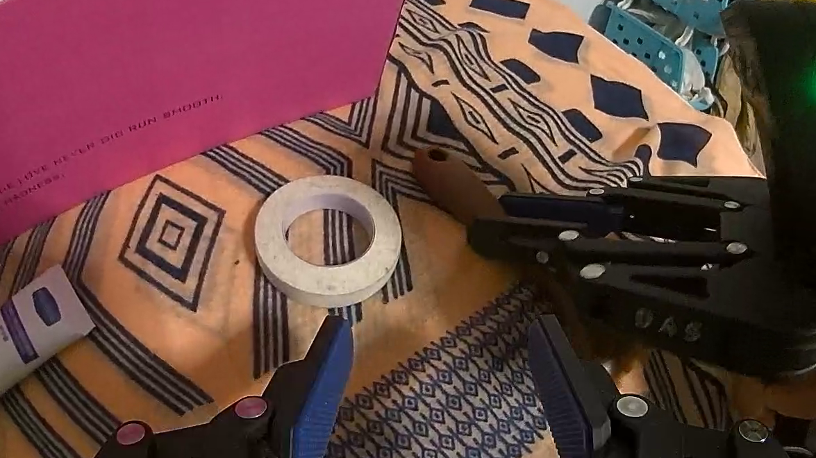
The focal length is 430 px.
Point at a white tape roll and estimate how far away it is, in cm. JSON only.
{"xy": [339, 282], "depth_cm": 15.1}
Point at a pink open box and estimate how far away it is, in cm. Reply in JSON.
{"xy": [126, 60], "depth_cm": 11.8}
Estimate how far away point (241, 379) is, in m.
0.127
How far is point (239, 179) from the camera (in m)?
0.179
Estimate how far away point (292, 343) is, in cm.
14.1
